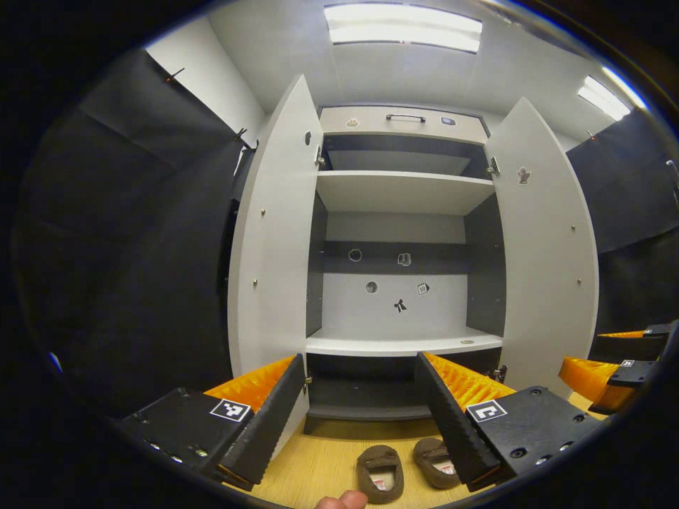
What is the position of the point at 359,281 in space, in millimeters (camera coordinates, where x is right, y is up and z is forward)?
(63, -95, 707)

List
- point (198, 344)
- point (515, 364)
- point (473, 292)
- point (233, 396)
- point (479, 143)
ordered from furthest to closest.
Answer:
1. point (198, 344)
2. point (473, 292)
3. point (479, 143)
4. point (515, 364)
5. point (233, 396)

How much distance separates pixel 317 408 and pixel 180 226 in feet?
2.695

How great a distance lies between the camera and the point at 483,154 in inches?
18.66

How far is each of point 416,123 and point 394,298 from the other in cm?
61.5

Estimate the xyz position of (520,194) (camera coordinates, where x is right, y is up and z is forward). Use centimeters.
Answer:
(36.4, 14.3, 33.6)

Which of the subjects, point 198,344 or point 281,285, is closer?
point 281,285

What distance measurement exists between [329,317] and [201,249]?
62.7 centimetres

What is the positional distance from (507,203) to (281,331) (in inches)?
21.30

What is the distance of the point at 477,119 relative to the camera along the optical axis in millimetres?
496

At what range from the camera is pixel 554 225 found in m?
0.241

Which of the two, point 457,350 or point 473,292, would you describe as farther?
point 473,292

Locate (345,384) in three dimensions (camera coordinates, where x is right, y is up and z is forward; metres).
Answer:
(0.006, -0.440, 0.570)

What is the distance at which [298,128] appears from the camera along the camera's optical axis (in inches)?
14.16

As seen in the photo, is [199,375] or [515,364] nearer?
[515,364]

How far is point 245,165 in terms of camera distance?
1116mm

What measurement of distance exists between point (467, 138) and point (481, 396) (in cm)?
67.6

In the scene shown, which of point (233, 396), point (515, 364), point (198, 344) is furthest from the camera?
point (198, 344)

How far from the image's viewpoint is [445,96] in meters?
1.482

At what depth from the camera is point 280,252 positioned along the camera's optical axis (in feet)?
1.079

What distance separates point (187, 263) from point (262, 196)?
0.706m

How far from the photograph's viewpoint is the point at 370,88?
5.046 ft

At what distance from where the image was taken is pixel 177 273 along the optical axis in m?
0.686
